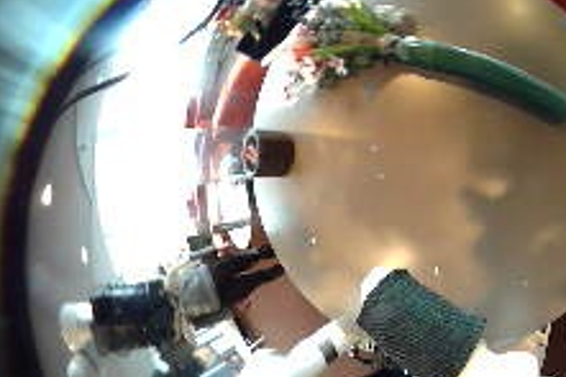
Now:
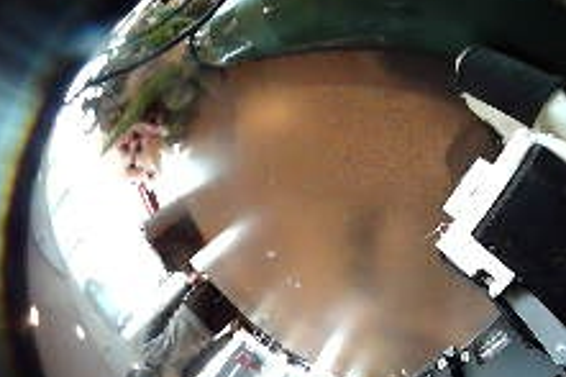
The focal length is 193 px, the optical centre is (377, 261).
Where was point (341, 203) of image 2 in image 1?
[433, 118]
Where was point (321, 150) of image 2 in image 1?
[430, 98]
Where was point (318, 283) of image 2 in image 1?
[399, 172]
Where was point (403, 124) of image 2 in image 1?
[461, 92]
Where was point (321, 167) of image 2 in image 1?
[428, 104]
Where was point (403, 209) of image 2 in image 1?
[459, 118]
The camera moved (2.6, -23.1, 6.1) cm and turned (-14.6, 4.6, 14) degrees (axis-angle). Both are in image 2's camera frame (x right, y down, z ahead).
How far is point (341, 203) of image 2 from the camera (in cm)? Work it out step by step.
Match in image 1: (433, 118)
Lens distortion: too large to triangulate
Estimated depth: about 11.0 cm
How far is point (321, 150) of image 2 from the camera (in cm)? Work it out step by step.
Match in image 1: (430, 98)
Lens distortion: too large to triangulate
Estimated depth: about 9.2 cm
